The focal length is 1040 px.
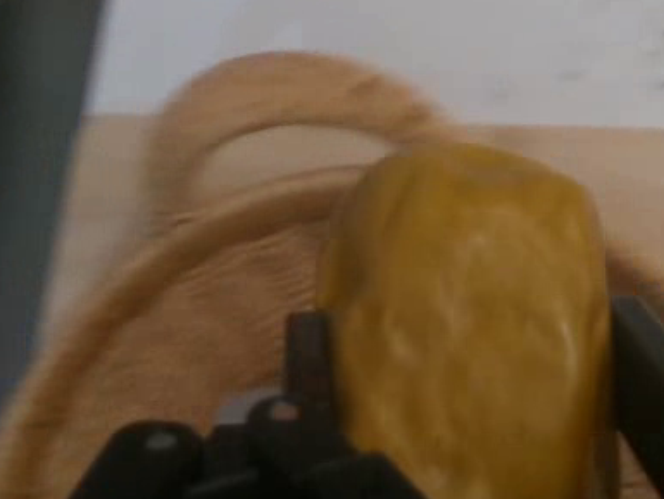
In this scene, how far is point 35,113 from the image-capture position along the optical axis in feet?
1.48

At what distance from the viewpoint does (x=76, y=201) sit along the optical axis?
0.38m

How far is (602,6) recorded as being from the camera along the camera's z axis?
412mm

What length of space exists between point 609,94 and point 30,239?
247mm

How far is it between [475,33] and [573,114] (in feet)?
0.17

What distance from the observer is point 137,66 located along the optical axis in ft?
1.38

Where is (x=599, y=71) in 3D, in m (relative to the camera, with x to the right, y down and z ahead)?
(0.102, -0.068, 0.404)

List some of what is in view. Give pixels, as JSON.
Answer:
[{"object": "yellow fruit", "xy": [471, 325]}]

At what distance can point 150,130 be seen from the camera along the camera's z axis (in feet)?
1.25

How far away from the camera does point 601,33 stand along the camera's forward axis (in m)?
0.41

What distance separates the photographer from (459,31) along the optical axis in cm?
41.6

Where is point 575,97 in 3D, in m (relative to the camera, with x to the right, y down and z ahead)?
(0.093, -0.058, 0.403)

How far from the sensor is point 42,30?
454 millimetres

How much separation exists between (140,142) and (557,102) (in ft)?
0.52
